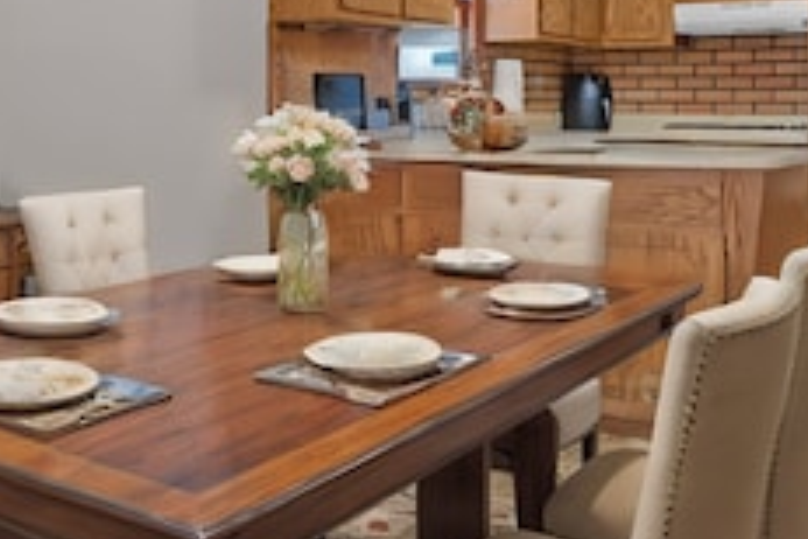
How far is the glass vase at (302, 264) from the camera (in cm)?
221.3
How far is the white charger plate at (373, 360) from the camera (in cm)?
171.6
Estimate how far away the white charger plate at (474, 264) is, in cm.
262.5
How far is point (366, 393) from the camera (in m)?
1.661
